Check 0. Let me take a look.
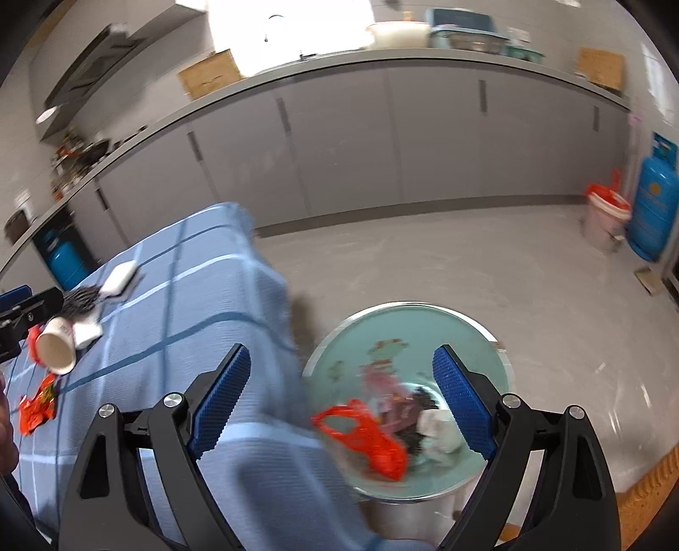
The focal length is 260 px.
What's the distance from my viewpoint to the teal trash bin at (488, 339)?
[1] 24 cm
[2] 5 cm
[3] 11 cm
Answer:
1
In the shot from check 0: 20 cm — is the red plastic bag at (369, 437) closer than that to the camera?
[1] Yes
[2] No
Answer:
2
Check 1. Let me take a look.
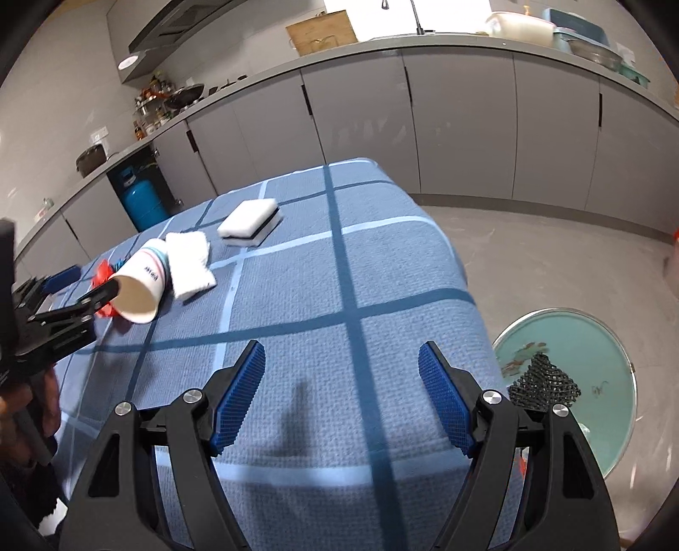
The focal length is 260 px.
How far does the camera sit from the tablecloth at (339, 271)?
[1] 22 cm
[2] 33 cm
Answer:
1
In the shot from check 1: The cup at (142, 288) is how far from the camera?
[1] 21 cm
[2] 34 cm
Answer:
1
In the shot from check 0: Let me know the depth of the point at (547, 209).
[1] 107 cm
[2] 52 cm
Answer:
1
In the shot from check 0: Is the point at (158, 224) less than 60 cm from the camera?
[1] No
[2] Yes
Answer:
1
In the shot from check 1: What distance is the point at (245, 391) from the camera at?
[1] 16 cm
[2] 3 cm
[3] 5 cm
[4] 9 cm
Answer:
4
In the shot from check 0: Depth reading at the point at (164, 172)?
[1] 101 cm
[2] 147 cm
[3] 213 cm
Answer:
1
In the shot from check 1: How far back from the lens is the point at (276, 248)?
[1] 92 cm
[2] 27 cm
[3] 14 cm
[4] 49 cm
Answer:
2
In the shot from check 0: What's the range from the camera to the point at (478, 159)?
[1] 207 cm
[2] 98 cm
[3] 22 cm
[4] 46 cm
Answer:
2
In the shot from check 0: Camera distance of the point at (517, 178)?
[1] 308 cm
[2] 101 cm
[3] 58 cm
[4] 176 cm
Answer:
2
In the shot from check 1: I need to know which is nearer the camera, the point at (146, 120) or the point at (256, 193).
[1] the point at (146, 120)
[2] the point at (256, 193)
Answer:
2
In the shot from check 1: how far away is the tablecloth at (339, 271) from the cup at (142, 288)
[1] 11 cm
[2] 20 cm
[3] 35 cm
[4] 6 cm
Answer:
2
